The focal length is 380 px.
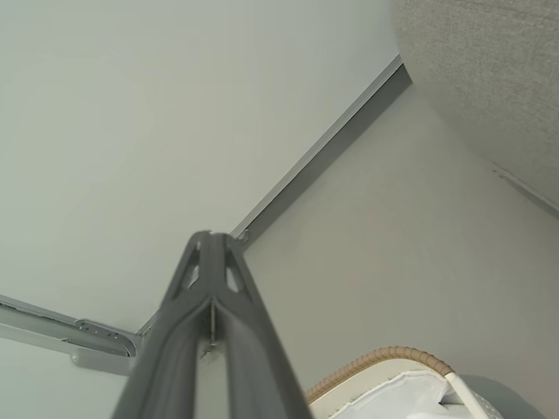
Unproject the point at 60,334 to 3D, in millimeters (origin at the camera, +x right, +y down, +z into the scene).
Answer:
(-458, 267, 715)

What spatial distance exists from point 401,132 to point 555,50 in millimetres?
455

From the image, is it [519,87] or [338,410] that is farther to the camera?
[338,410]

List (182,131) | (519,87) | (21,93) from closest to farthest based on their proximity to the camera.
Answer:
(519,87) < (21,93) < (182,131)

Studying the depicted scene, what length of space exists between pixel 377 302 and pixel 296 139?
0.298m

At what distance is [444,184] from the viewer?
0.570 metres

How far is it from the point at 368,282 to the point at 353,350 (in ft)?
0.326

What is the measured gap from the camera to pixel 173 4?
0.494 m

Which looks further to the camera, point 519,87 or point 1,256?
point 1,256

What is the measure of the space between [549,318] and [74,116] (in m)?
0.637

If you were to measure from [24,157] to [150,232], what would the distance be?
0.856ft

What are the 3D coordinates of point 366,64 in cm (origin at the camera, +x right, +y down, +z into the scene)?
(13.5, -23.1, 63.7)

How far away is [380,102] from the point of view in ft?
2.395

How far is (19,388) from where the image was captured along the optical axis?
1.863 ft

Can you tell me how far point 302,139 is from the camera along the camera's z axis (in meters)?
0.684

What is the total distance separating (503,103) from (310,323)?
44.9 cm

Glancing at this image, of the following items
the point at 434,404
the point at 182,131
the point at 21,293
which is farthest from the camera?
the point at 21,293

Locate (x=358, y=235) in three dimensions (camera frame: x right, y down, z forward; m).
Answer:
(0.122, 0.043, 0.637)

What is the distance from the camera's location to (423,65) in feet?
1.102

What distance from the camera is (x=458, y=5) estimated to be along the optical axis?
0.882 ft

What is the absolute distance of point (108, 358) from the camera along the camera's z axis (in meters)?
0.717

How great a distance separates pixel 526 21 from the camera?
22.6 centimetres

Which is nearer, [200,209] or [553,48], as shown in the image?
[553,48]
